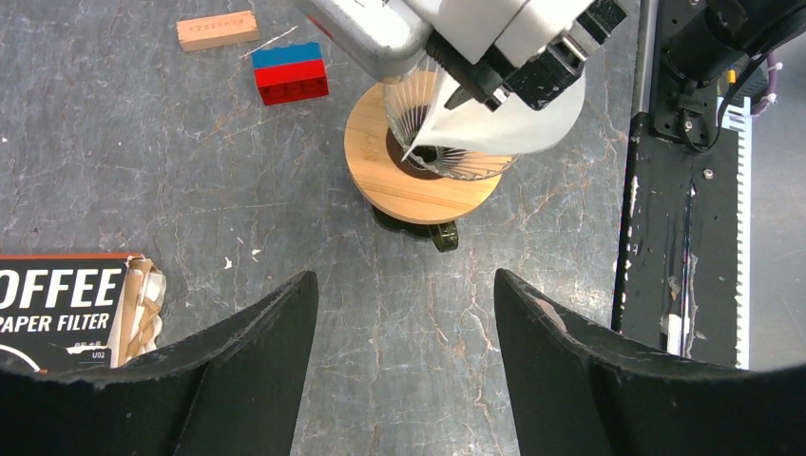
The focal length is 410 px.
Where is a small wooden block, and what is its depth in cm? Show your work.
Position in the image: (227, 28)
Edges: (179, 37), (257, 24)
Size in the image = √((257 - 179)² + (37 - 24)²) = 79 px
Actual size ≈ 7.5 cm
Depth = focal length · actual size / size in the image = 410 · 7.5 / 79 = 38.9 cm
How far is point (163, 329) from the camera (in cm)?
33.9
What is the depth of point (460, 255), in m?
0.381
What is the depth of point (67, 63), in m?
0.390
